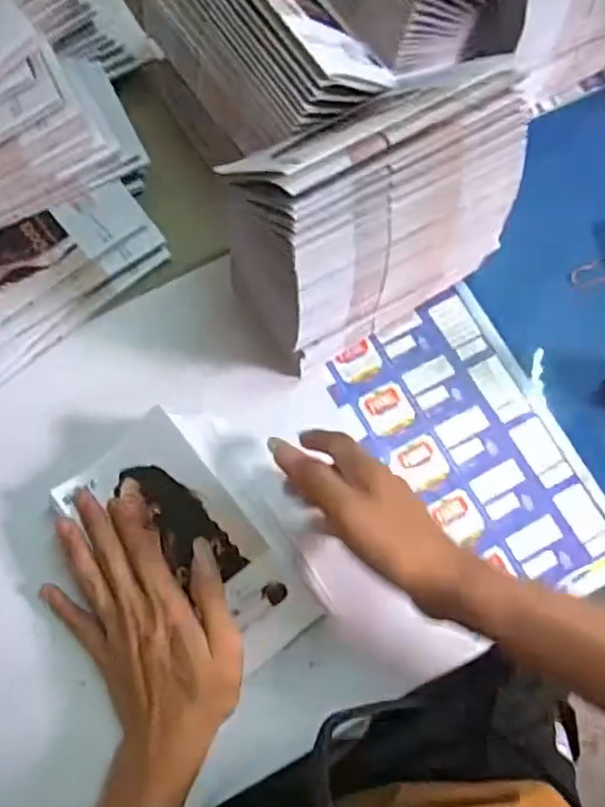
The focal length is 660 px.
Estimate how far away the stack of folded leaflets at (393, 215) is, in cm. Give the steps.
Edges: (231, 276), (527, 146)
True span ~ 22.0 cm
Span in the image = sqrt((527 - 231)**2 + (276 - 146)**2) = 323 px
Distance = focal length * true span / span in the image = 660 * 22.0 / 323 = 45.0 cm
